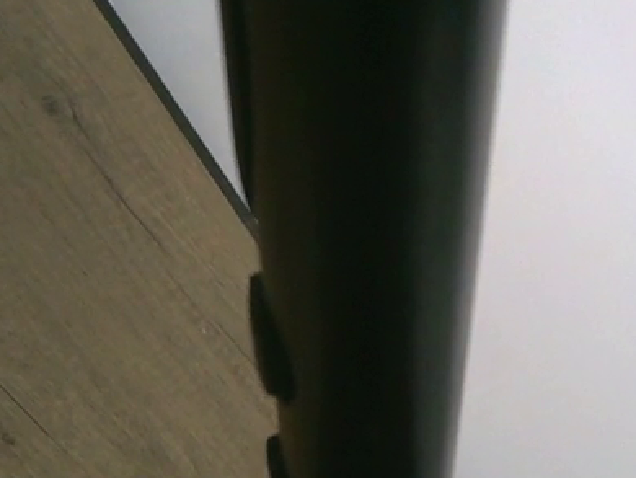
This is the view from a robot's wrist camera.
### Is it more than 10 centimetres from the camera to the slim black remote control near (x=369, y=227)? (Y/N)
N

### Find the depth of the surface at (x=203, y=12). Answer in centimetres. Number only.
47.5

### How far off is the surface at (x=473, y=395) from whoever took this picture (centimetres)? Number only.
51.6

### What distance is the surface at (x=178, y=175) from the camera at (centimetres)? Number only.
44.4

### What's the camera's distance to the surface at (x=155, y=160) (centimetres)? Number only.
43.2

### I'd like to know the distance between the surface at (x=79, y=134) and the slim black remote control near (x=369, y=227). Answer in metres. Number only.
0.374

